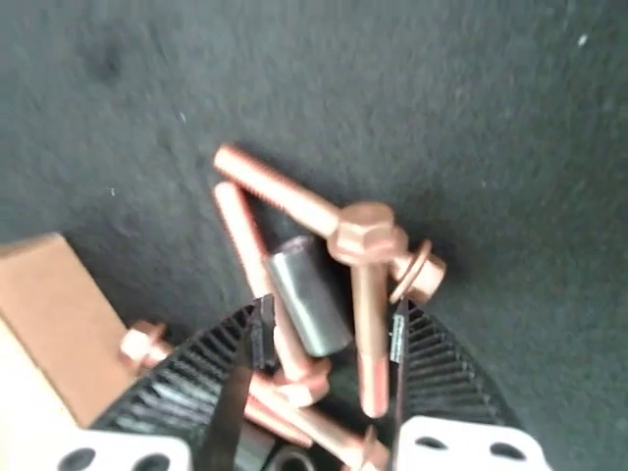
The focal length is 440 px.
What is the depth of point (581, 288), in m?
0.14
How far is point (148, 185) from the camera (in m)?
0.17
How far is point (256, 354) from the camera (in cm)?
11.9
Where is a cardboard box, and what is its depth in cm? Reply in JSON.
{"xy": [44, 315], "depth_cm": 17.8}
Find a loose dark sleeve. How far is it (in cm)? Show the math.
Position in the image: (308, 293)
Edge pixels: (286, 308), (337, 284)
Span in the image = √((337 − 286)² + (308 − 284)²) = 56 px
True span ≈ 1.9 cm
Depth = focal length × true span ÷ span in the image = 440 × 1.9 ÷ 56 = 14.9 cm
